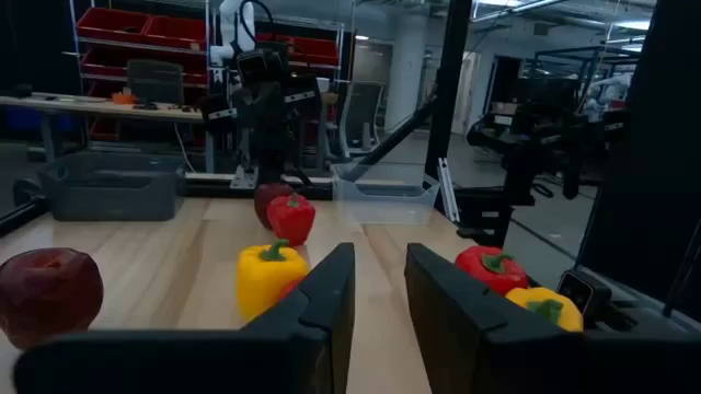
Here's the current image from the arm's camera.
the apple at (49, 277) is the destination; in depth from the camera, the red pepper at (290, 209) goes closer
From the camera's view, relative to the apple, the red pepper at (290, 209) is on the right.
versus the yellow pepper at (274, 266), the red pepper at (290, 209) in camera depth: farther
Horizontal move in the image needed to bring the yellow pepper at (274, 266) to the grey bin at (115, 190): left.
